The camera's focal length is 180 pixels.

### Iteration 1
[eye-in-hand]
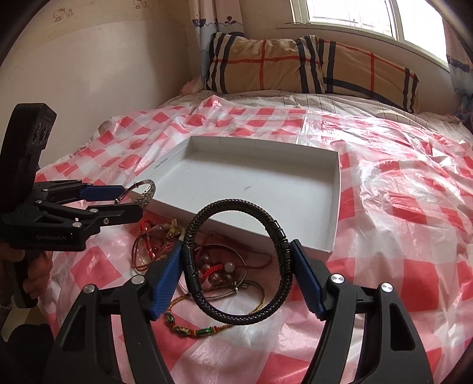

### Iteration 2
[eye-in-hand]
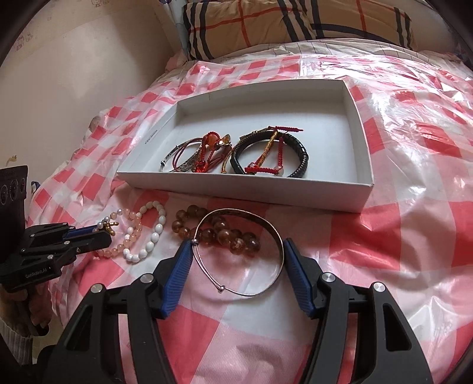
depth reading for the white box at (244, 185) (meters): 0.140
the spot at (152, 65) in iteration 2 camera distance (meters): 0.810
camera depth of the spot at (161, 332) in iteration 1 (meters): 0.110
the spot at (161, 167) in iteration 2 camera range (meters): 0.233
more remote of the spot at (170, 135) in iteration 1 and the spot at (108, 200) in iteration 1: spot at (170, 135) in iteration 1
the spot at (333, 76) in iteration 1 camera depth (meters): 0.640
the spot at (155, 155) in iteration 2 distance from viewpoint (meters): 0.270
